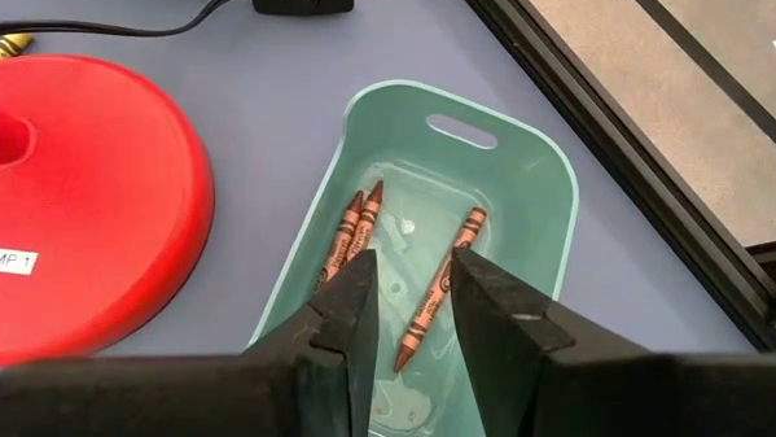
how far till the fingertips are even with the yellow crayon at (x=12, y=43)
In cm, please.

15 centimeters.

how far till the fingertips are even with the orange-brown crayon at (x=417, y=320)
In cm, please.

7 centimeters.

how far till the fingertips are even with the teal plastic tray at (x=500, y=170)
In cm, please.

10 centimeters.

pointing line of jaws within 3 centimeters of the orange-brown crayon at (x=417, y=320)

Nope.

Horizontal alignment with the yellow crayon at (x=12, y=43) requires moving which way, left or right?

Left.

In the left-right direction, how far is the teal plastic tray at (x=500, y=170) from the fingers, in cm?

Right: 5 centimeters.

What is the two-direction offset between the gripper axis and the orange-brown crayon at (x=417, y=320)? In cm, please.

Right: 1 centimeter, down: 7 centimeters.

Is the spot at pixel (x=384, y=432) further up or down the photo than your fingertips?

In the photo, the spot at pixel (x=384, y=432) appears further down.

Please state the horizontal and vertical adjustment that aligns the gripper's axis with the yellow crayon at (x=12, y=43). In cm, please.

It's 21 centimeters to the left and 6 centimeters up.

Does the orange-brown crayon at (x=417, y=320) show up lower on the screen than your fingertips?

Yep.

